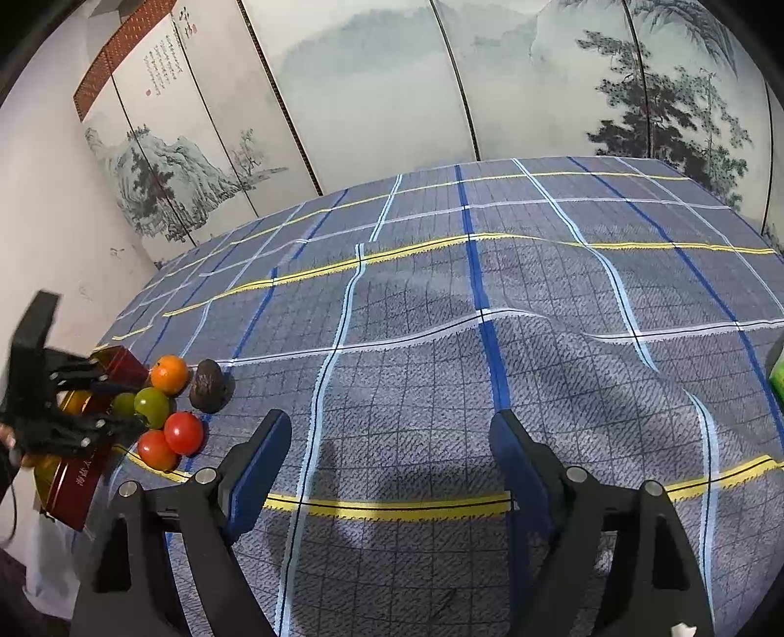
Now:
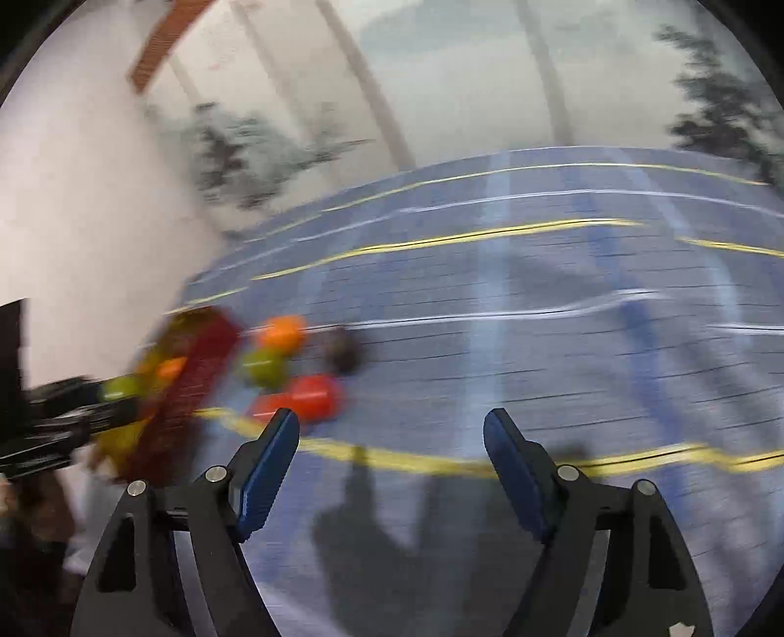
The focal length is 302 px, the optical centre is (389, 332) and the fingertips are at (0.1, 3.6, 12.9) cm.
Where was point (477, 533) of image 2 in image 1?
[315, 572]
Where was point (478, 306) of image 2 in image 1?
[339, 339]
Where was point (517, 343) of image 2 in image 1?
[367, 376]
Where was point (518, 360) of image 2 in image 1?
[364, 393]
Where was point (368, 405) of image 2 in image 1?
[225, 441]
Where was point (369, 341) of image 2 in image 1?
[236, 378]
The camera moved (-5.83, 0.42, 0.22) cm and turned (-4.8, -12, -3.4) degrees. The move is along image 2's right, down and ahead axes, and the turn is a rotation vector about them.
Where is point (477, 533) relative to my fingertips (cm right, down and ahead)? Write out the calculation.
Match in image 1: (315, 572)
Lens distortion: too large to triangulate
Estimated depth: about 11.4 cm
Right of the camera: about 4.1 cm
Down from the camera: about 9.4 cm
From the fingertips = (right, down, depth) - fingertips = (4.1, 9.4, 11.4) - (0.1, 3.6, 12.9) = (4.0, 5.8, -1.5) cm
Would the fingertips close on that exact spot? no
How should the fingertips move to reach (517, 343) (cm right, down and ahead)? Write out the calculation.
Match in image 1: (367, 376)
Lens distortion: too large to triangulate
Estimated depth: about 17.9 cm
Right of the camera: about 8.1 cm
Down from the camera: about 0.7 cm
From the fingertips = (right, down, depth) - fingertips = (8.1, 0.7, 17.9) - (0.1, 3.6, 12.9) = (8.0, -2.9, 5.0) cm
Would the fingertips close on that exact spot? no
